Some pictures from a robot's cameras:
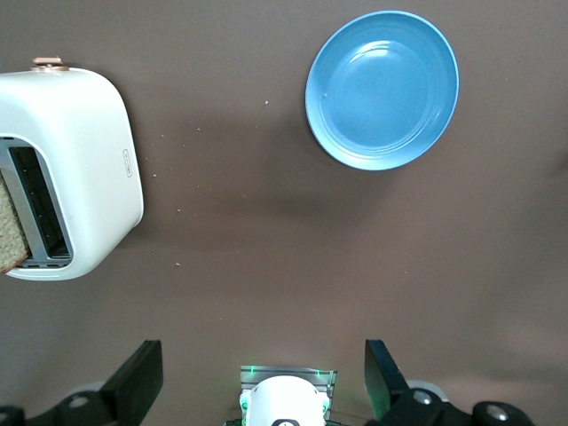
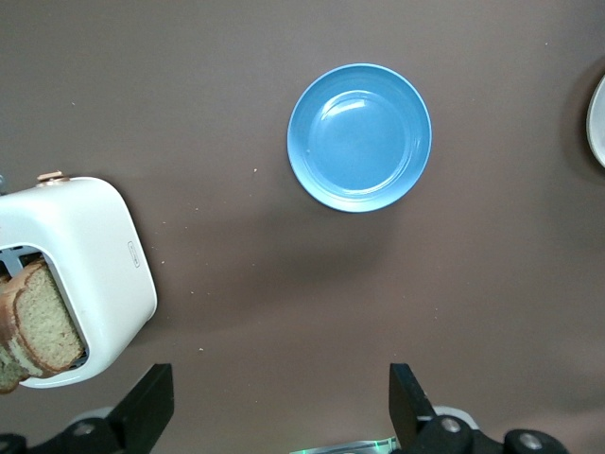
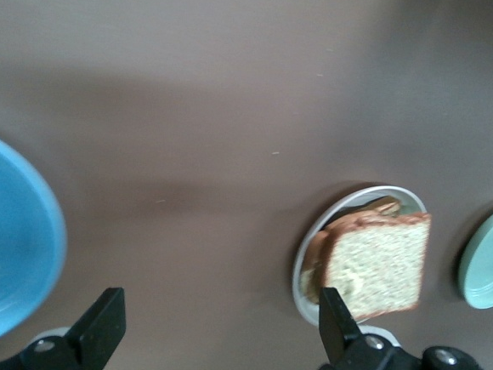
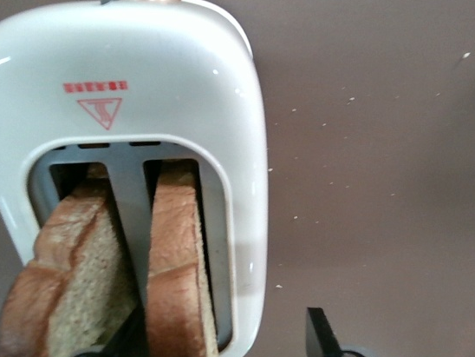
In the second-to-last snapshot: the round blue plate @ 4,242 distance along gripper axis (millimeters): 92
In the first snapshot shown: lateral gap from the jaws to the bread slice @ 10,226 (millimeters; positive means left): +286
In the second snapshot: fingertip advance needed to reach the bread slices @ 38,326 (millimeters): 188
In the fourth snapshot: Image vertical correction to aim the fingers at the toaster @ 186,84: up
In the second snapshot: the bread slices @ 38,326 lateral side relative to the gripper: left
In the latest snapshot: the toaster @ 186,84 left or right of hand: left
